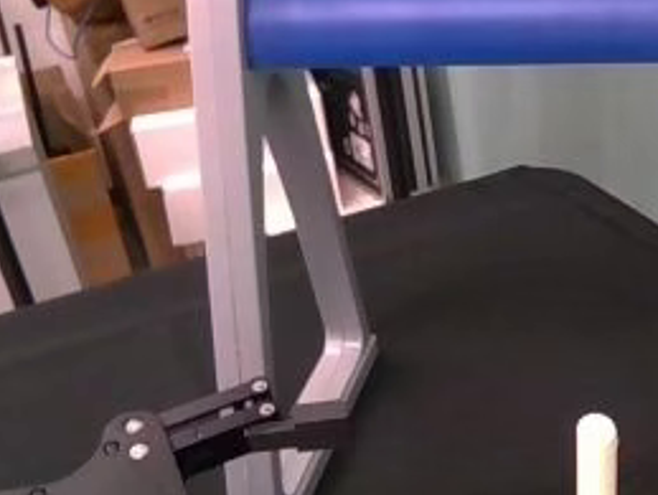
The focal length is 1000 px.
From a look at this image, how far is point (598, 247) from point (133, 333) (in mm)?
303

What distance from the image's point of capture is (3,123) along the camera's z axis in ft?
4.170

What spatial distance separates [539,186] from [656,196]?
478mm

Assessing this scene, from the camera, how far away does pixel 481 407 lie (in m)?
0.527

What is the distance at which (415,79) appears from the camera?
170.9 centimetres

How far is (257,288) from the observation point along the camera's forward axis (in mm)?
422

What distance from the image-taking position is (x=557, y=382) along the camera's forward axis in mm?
535

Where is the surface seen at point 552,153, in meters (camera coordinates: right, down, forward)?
(0.319, -0.135, 1.403)

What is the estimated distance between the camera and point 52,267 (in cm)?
125.8

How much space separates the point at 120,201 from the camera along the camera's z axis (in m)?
2.237

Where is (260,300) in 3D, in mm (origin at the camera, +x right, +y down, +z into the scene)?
(-26, 22, 425)

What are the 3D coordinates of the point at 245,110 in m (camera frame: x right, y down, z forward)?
(-0.031, -0.054, 0.406)

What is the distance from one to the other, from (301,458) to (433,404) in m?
0.087

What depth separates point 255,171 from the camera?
41.6cm

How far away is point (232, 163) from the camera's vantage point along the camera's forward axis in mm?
411

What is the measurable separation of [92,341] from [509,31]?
0.375 m
